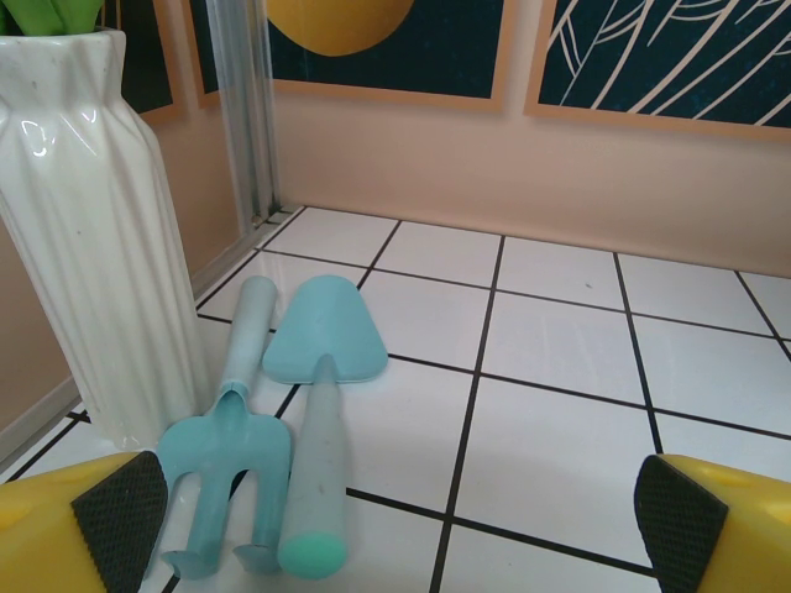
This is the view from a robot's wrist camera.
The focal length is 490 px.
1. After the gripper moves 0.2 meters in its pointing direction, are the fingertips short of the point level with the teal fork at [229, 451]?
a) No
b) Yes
a)
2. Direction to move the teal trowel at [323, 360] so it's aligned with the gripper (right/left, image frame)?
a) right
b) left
a)
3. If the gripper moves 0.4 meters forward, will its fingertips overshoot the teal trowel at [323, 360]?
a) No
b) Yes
b)
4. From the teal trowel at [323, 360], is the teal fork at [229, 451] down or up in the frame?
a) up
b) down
b)
